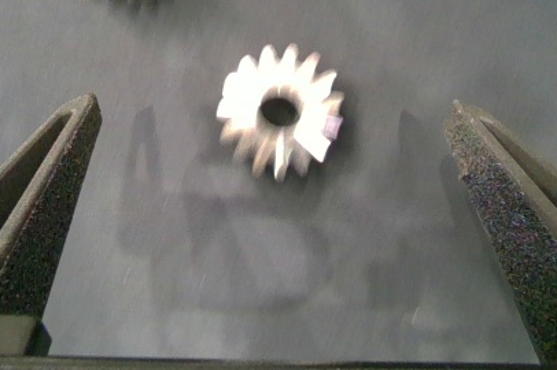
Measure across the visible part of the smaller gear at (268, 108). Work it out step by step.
Physical size ≈ 4.2 cm
Edge pixels: (222, 95), (337, 127)
Apparent size = √((337 − 222)² + (127 − 95)²) = 119 px
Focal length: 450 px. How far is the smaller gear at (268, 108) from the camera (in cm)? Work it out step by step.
Distance from the camera = focal length × physical size ÷ apparent size = 450 × 4.2 ÷ 119 = 15.9 cm
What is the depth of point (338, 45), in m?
0.176
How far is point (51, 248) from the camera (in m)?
0.092
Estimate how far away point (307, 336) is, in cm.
18.3
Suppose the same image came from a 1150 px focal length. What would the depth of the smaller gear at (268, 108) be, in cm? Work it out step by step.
Distance from the camera = focal length × physical size ÷ apparent size = 1150 × 4.2 ÷ 119 = 40.6 cm
